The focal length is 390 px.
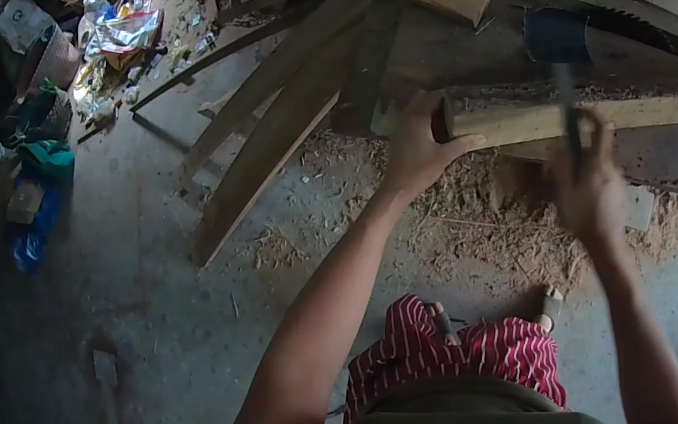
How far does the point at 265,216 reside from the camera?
1462mm

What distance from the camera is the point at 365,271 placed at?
371 millimetres

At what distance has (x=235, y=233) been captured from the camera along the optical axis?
145.5 cm

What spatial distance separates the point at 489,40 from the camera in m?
0.494

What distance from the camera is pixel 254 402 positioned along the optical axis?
27.8 centimetres

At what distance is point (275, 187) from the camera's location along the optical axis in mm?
1459

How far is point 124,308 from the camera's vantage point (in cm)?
156.9

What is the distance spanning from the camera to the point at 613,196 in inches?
11.95

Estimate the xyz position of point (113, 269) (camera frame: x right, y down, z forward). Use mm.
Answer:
(-1104, 227, 1610)

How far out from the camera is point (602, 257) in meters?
0.297

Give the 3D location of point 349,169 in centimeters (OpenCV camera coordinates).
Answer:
(3.6, -15.6, 141.8)

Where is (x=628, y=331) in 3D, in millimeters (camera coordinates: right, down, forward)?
(268, 110, 274)

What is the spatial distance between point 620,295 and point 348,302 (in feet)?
0.857

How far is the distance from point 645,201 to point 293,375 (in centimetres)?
130.8

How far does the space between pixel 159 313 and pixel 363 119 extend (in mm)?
1409
